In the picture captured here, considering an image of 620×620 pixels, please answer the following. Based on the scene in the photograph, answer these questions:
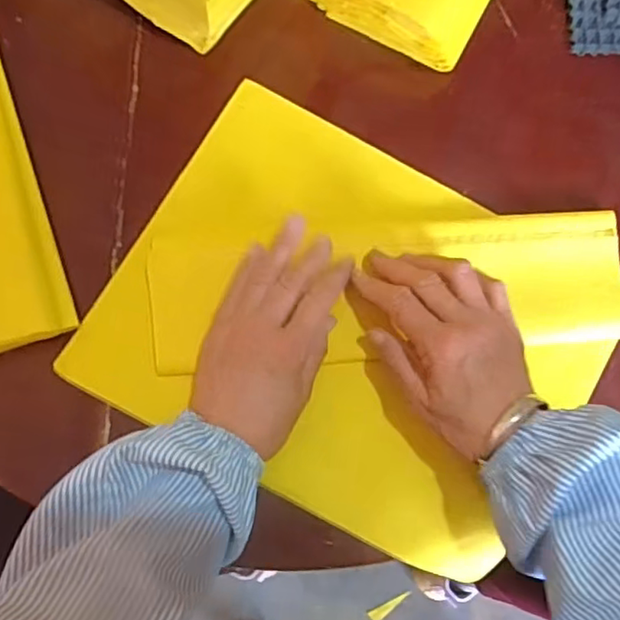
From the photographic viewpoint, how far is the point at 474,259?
0.462 metres

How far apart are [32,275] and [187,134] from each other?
16.0 cm

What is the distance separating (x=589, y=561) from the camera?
0.315m

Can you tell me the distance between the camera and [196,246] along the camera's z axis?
468 millimetres

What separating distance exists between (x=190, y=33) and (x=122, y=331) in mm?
237

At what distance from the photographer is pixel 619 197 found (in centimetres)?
48.7

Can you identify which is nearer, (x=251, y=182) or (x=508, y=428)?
(x=508, y=428)

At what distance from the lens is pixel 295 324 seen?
0.404 meters

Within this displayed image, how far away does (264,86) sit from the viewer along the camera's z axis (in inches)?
20.13

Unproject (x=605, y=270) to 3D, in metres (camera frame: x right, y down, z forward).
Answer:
(0.230, -0.029, 0.458)

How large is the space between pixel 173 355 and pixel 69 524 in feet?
0.472

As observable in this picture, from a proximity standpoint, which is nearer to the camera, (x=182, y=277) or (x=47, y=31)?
(x=182, y=277)

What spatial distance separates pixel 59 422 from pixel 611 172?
48.6 centimetres

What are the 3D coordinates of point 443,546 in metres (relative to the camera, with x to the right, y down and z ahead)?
(0.098, 0.174, 0.418)

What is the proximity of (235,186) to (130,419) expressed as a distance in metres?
0.189

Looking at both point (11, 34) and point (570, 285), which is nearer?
point (570, 285)

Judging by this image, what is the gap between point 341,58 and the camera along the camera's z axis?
523 millimetres

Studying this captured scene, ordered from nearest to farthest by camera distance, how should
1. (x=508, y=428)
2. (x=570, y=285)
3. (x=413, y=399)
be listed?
(x=508, y=428), (x=413, y=399), (x=570, y=285)

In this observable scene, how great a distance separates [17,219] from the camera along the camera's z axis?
1.530ft

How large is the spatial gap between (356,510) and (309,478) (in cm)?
4.2

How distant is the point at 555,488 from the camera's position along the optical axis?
320 mm

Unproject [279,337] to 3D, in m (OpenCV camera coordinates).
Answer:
(-0.019, 0.020, 0.399)

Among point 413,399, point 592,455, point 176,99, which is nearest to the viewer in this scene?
point 592,455
